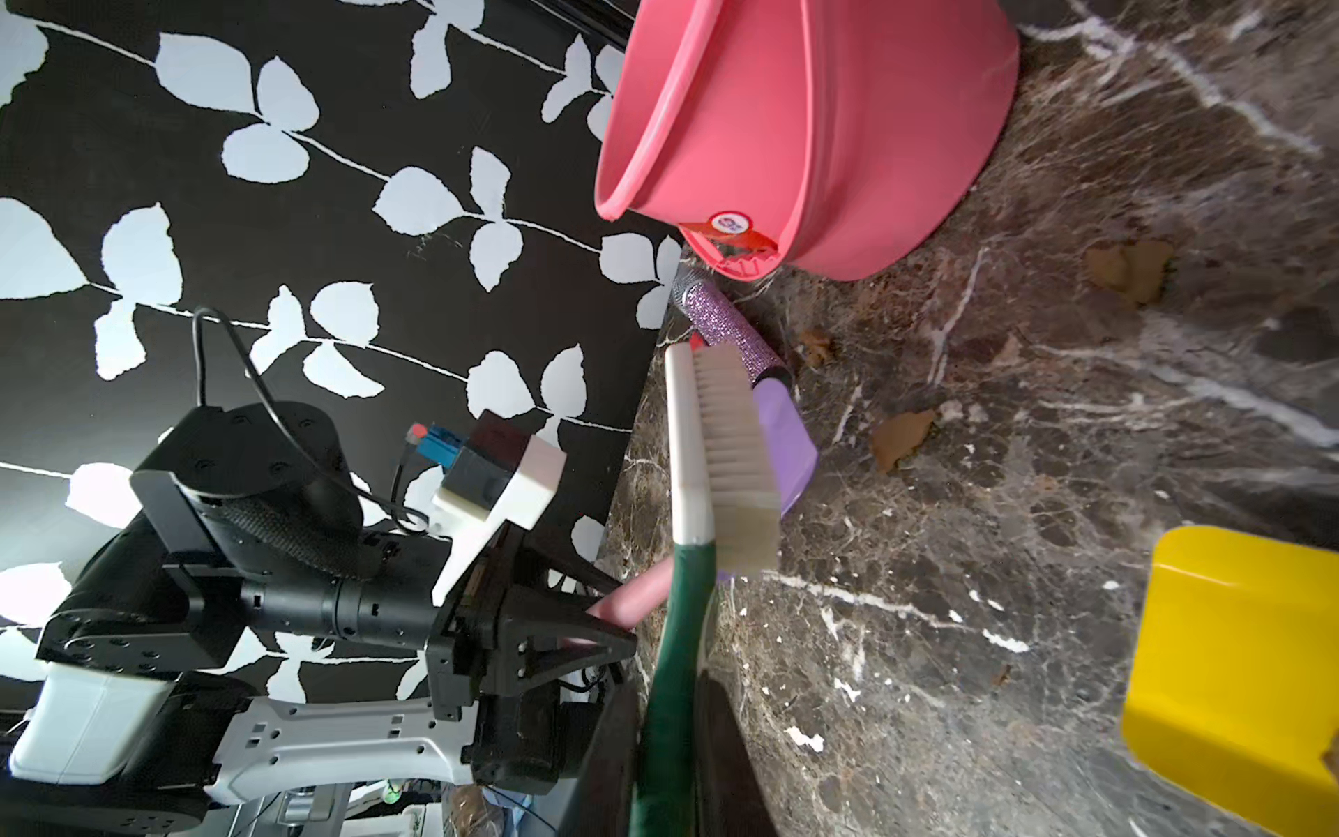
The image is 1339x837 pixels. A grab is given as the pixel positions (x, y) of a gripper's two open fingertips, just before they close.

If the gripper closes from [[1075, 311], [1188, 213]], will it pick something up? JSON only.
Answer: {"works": true}

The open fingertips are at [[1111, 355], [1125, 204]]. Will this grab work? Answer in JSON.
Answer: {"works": true}

